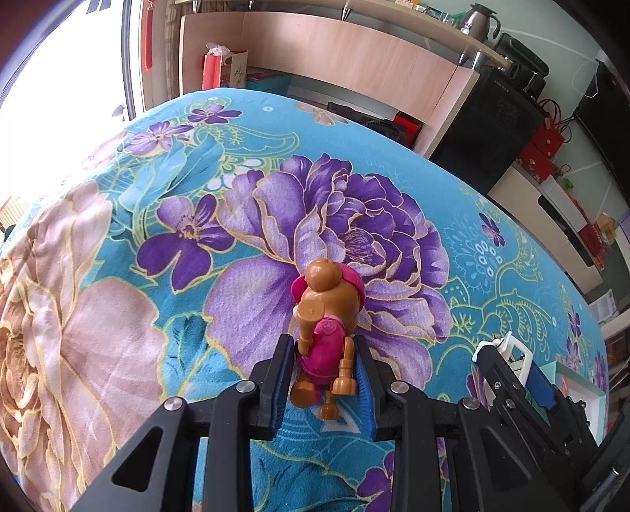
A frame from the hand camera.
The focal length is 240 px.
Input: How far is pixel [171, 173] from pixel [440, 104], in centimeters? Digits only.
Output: 115.1
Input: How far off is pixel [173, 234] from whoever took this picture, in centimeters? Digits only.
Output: 13.7
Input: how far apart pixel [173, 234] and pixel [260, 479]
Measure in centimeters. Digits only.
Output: 15.5
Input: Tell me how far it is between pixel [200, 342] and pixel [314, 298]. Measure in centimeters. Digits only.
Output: 6.7
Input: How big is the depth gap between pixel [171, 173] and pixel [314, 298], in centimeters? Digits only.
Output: 4.7
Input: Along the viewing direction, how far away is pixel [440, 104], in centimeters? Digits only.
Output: 78.5
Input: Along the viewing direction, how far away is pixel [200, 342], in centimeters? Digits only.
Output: 11.7
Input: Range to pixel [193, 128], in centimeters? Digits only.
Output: 20.4
